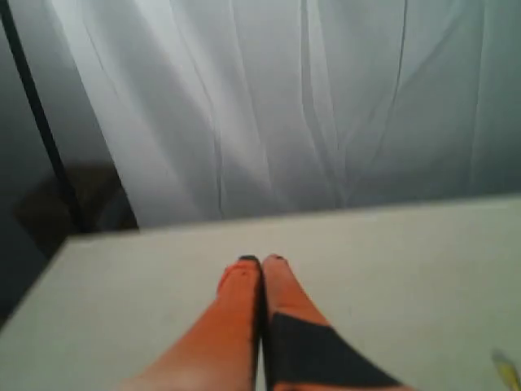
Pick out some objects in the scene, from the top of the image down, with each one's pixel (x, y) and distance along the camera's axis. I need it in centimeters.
1. white curtain: [203, 109], 76.7 cm
2. black metal pole: [67, 191], 83.5 cm

